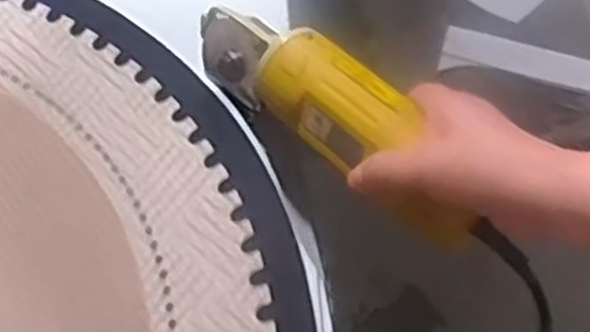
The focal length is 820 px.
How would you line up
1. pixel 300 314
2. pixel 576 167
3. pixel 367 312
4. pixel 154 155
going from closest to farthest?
pixel 576 167 < pixel 300 314 < pixel 154 155 < pixel 367 312

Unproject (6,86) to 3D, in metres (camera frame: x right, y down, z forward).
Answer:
(-0.218, -0.060, 0.609)

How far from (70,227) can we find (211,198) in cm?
10.1

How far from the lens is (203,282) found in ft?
1.695

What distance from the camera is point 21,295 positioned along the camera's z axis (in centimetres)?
53.8

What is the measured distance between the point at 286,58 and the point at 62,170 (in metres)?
0.182

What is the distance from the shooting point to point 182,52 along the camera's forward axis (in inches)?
24.26

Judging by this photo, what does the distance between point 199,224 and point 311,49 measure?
0.135 metres

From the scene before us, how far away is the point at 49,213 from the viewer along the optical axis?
1.846ft

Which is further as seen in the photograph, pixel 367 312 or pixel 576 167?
pixel 367 312

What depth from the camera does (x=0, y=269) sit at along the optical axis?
0.549 meters

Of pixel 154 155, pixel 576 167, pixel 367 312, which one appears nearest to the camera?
pixel 576 167

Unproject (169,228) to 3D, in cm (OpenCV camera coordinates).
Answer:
(-8.4, 4.2, 54.1)

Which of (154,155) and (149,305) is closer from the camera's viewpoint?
(149,305)

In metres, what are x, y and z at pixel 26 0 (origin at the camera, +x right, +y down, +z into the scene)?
(-0.211, -0.130, 0.639)

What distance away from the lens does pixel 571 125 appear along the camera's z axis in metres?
1.481

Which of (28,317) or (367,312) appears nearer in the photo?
(28,317)

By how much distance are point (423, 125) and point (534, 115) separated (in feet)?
3.564

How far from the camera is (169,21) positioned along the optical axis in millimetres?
630

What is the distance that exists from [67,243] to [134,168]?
0.069 m

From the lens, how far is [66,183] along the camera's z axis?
57.1 cm

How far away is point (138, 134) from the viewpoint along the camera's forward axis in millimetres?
584

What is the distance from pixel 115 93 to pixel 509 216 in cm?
30.7
